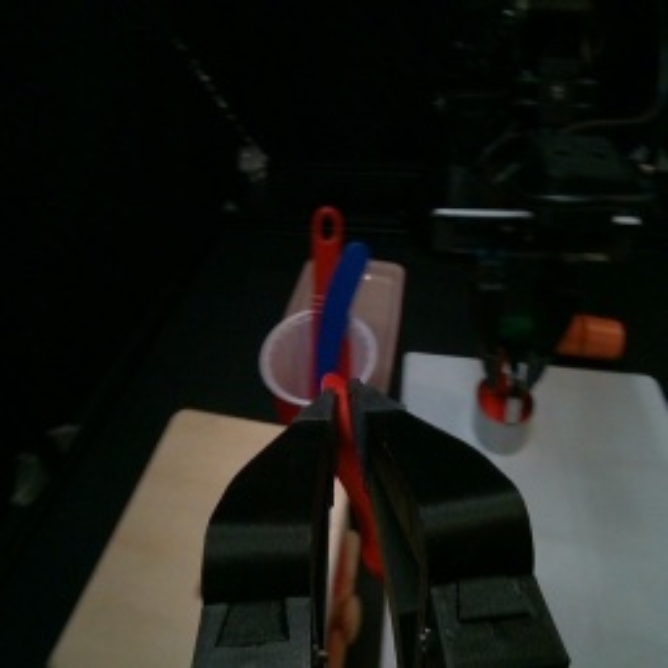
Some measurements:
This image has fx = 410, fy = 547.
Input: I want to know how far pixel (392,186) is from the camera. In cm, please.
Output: ~66.9 centimetres
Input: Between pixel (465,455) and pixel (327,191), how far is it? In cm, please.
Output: ~63.4 centimetres
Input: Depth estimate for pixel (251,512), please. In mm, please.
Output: ~75 millimetres
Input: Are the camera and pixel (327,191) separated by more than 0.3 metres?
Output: yes
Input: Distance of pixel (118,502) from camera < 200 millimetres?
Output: no
